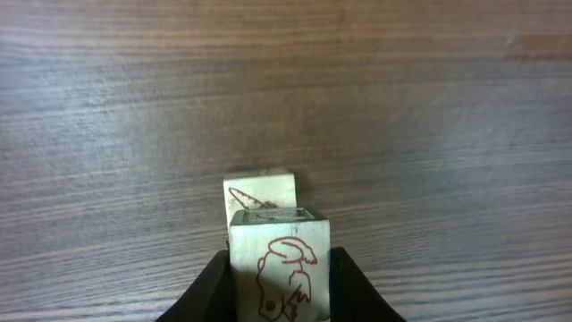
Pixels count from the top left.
Q1. Up or down in the image to point at the reddish-brown drawing @ [289, 254]?
(a) down
(b) up
A1. b

Q2. From the camera, how far is the reddish-brown drawing @ [289, 254]?
(a) 8 cm
(b) 18 cm
A2. a

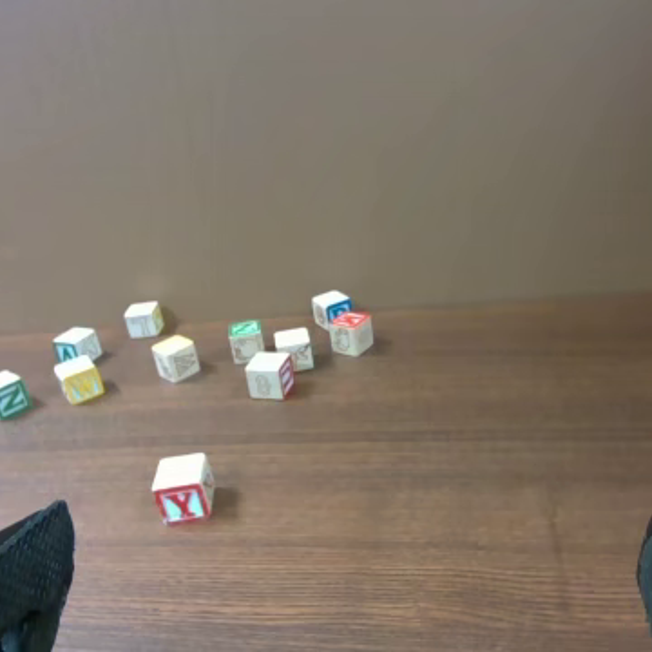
Q3. From the camera, how far is the cube @ [183, 480]?
(a) 19 cm
(b) 72 cm
(c) 143 cm
(d) 37 cm
A3. d

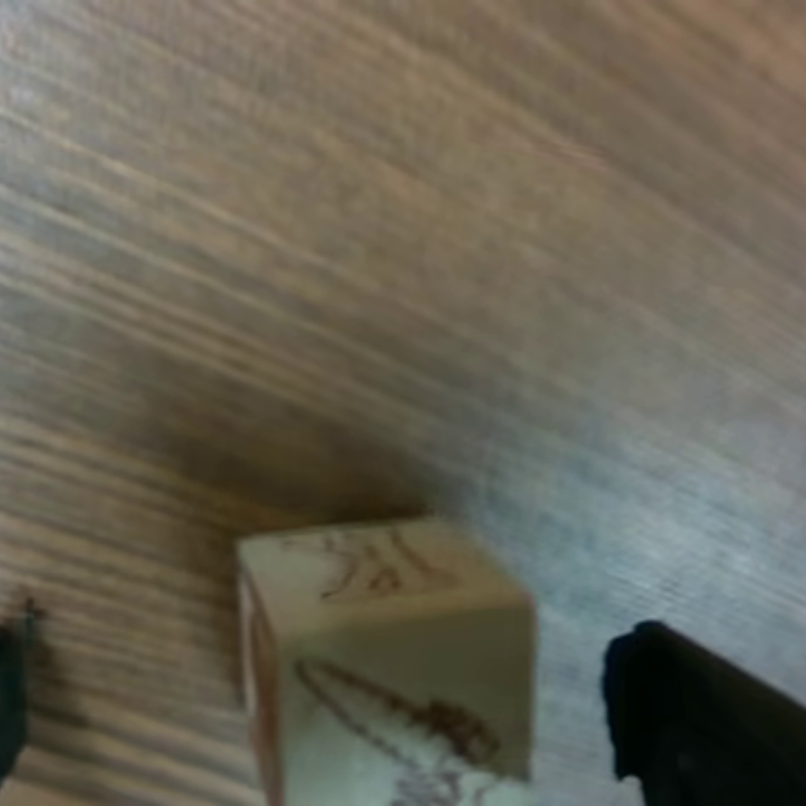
Q4. From the camera, how far is the cube?
(a) 4 cm
(b) 8 cm
A4. b

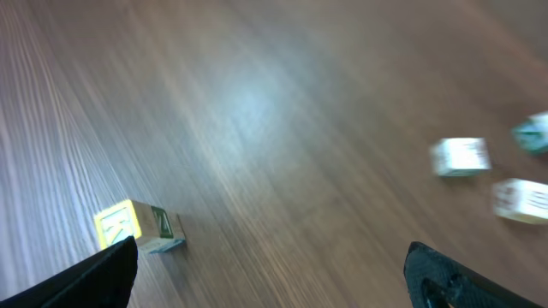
Q5. From the camera, how far is the cube @ [134, 218]?
(a) 14 cm
(b) 20 cm
A5. b

